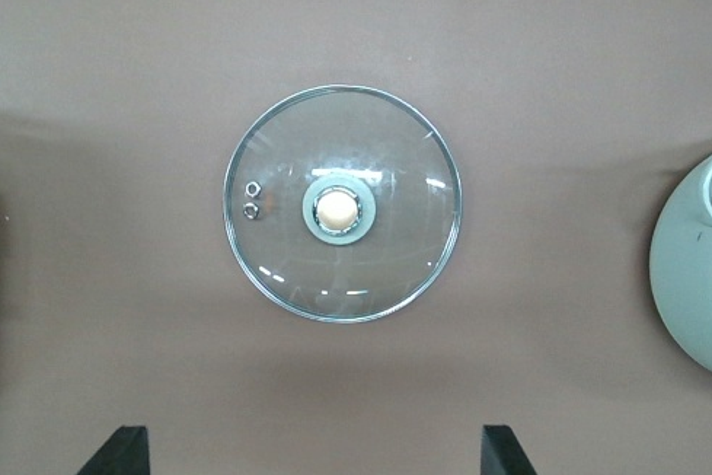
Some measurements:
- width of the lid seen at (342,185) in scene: 238mm
